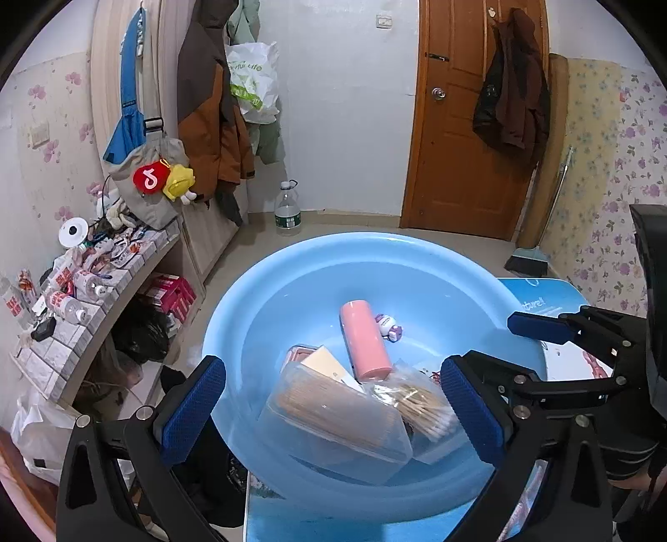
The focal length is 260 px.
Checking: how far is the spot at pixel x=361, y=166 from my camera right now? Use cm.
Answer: Looks like 138.9 cm.
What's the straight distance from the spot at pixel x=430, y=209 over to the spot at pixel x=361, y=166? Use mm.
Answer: Looks like 519 mm.
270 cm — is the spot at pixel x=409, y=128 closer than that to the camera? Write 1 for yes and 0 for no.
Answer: 1
